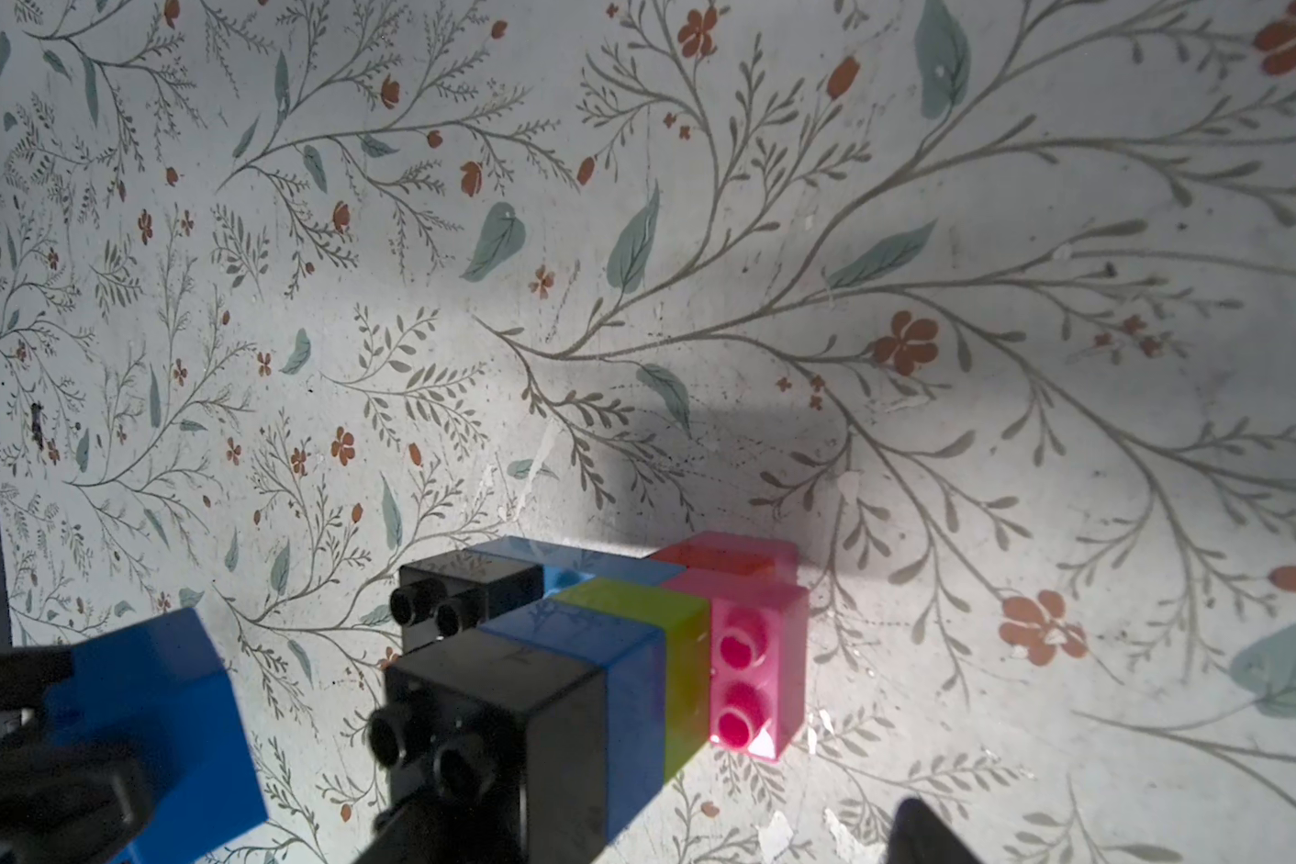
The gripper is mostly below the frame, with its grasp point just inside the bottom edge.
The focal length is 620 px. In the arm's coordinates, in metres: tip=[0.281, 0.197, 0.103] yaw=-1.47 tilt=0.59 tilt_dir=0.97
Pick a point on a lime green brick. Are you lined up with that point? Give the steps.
Lime green brick: at (668, 611)
Going straight down, the gripper lands at: (765, 721)
Gap right in the image ≈ -0.016 m
Gap up in the image ≈ 0.023 m
Image right, in the arm's axes = (cos(yaw), sin(yaw)) = (cos(-1.47), sin(-1.47)) = (0.101, -0.995)
Image up, in the arm's axes = (-sin(yaw), cos(yaw)) = (0.995, 0.101)
Move = gap right × image right + gap up × image up = -0.016 × (0.101, -0.995) + 0.023 × (0.995, 0.101) = (0.021, 0.018) m
New position = tip + move = (0.281, 0.197) + (0.021, 0.018) = (0.302, 0.215) m
Length of the move = √(0.021² + 0.018²) = 0.028 m
Lined up (within 0.02 m)? 0.028 ≥ 0.02, so no
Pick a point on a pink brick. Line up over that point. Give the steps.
Pink brick: at (754, 607)
Going straight down, the gripper lands at: (765, 721)
Gap right in the image ≈ -0.003 m
Gap up in the image ≈ 0.021 m
Image right, in the arm's axes = (cos(yaw), sin(yaw)) = (cos(-1.47), sin(-1.47)) = (0.101, -0.995)
Image up, in the arm's axes = (-sin(yaw), cos(yaw)) = (0.995, 0.101)
Move = gap right × image right + gap up × image up = -0.003 × (0.101, -0.995) + 0.021 × (0.995, 0.101) = (0.021, 0.005) m
New position = tip + move = (0.281, 0.197) + (0.021, 0.005) = (0.302, 0.202) m
Length of the move = √(0.021² + 0.005²) = 0.022 m
Lined up before moving (within 0.02 m)? 0.022 ≥ 0.02, so no
